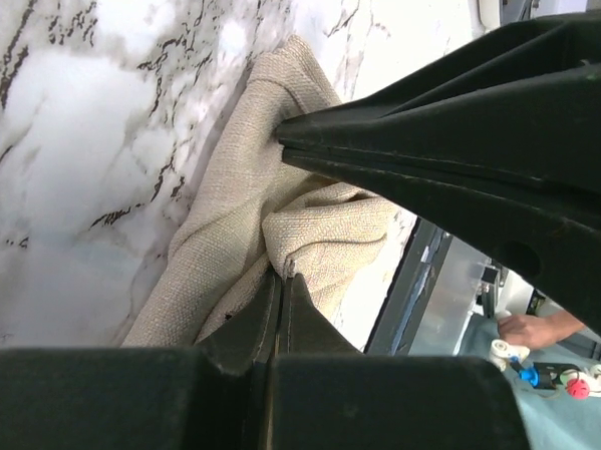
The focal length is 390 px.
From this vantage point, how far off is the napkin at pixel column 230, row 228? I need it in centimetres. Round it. 12 cm
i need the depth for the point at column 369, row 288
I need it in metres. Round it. 0.27 m
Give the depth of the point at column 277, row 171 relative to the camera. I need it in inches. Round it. 5 in
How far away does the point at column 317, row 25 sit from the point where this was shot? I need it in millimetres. 147 mm
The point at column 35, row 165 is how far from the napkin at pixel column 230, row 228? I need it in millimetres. 54 mm
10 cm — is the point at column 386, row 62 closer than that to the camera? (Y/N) N
